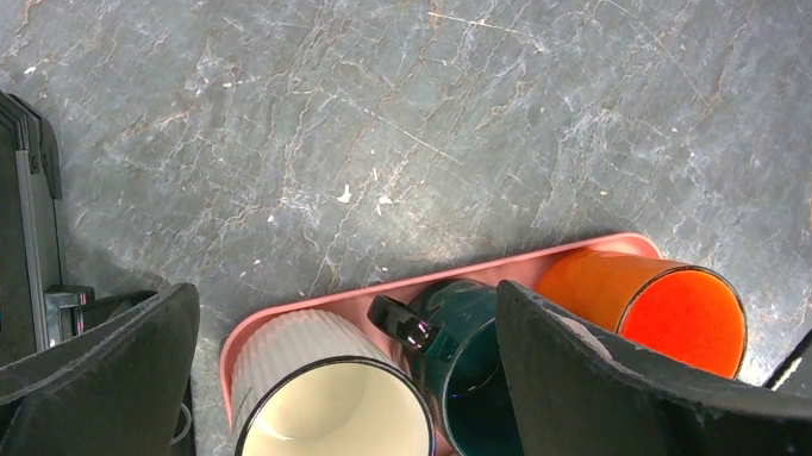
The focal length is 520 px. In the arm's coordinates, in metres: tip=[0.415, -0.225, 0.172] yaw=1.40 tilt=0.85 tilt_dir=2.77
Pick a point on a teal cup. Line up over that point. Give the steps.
Teal cup: pixel (442, 328)
Going straight down, the gripper lands at: (289, 246)
Error right in the image ≈ 0.072 m
Error up in the image ≈ -0.039 m
Image right, in the arm's axes = (cos(yaw), sin(yaw)) = (cos(1.40), sin(1.40)) = (0.170, 0.985)
Image up, in the arm's axes = (-sin(yaw), cos(yaw)) = (-0.985, 0.170)
Move = error right × image right + error up × image up = 0.072 × (0.170, 0.985) + (-0.039) × (-0.985, 0.170) = (0.051, 0.064) m
Goal = tip + move = (0.415, -0.225) + (0.051, 0.064) = (0.466, -0.161) m
Distance to move = √(0.051² + 0.064²) = 0.082 m
Lined up before the move (within 0.02 m)? 0.082 ≥ 0.02, so no
